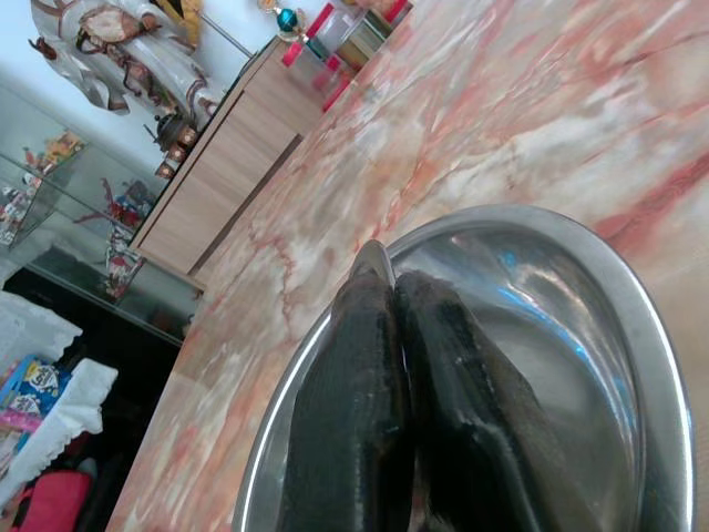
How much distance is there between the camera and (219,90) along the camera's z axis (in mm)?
1334

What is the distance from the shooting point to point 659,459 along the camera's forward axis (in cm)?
7.5

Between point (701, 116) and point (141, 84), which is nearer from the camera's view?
point (701, 116)

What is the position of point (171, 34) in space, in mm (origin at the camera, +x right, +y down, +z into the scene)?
(-538, -657, 1297)

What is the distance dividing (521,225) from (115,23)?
1433 millimetres

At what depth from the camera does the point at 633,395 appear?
8.6cm

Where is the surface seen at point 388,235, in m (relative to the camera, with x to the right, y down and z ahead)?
(0.026, -0.017, 0.335)

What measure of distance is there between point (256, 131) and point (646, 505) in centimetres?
106.9

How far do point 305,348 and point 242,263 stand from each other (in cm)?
49.5

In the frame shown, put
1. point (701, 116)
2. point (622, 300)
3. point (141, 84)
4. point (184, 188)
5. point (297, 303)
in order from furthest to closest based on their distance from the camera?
point (141, 84) → point (184, 188) → point (297, 303) → point (701, 116) → point (622, 300)

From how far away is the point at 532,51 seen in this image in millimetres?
320

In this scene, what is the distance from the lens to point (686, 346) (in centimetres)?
12.9

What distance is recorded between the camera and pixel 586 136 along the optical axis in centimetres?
22.3

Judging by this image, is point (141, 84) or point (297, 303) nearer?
point (297, 303)

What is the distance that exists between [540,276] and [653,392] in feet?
0.183

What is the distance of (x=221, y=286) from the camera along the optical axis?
717 millimetres

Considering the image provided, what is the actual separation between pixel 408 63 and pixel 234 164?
640mm

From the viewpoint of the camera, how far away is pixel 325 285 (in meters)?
0.381

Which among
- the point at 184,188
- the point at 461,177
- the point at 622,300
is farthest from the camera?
the point at 184,188

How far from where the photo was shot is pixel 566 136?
0.770 feet

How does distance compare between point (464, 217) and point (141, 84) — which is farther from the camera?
point (141, 84)

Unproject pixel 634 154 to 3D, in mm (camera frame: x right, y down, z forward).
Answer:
(122, -45, 193)

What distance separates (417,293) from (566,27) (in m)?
0.305
